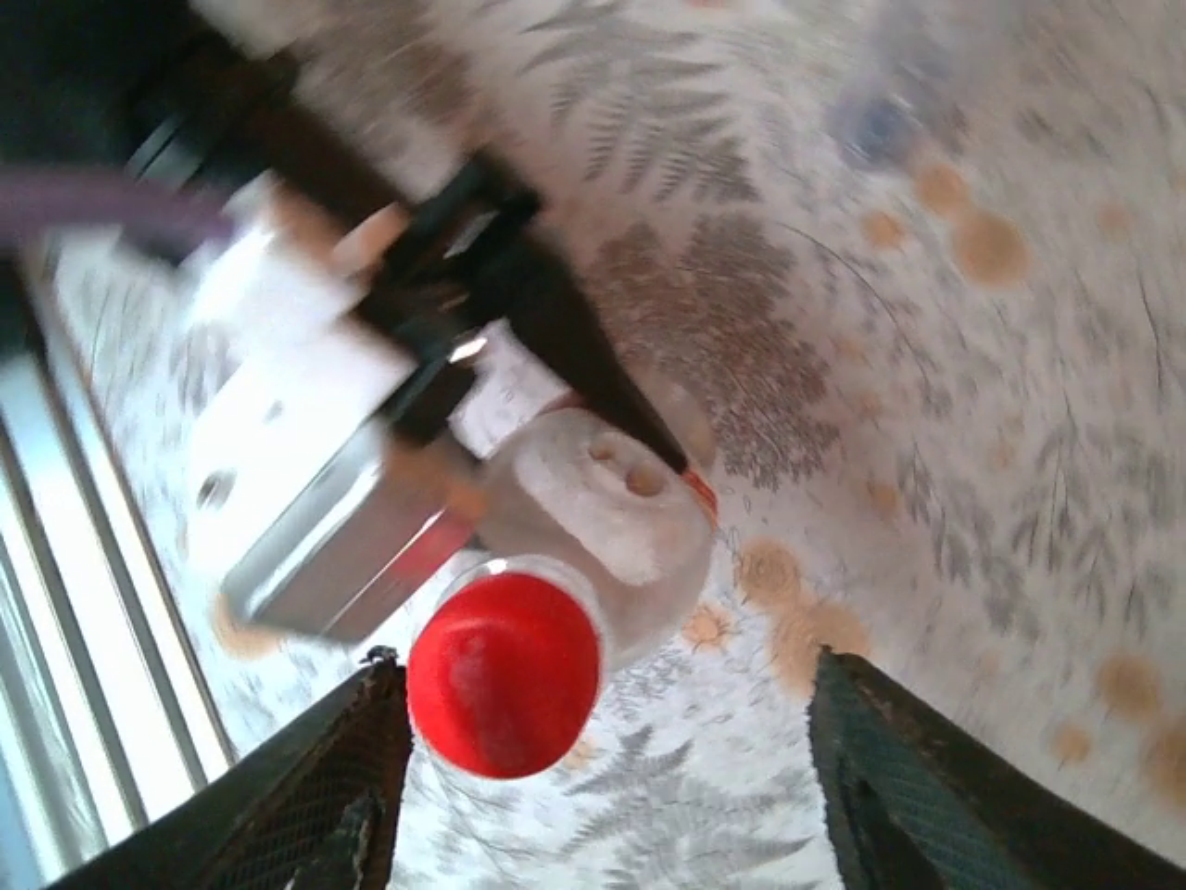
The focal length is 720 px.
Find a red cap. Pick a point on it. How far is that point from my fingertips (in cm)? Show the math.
Where the fingertips would meet: at (610, 693), depth ≈ 9.6 cm
Red cap: at (504, 672), depth ≈ 10.8 cm
Ahead = object depth - fingertip depth = 10.8 - 9.6 = 1.2 cm
Right of the fingertips ≈ -1.6 cm
Down from the fingertips ≈ 0.1 cm
Straight-line distance = √(ahead² + right² + down²) = √(1.2² + (-1.6)² + 0.1²) = 2.0 cm
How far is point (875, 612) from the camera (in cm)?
33.7
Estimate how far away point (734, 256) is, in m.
0.368
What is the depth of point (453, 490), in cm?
11.4
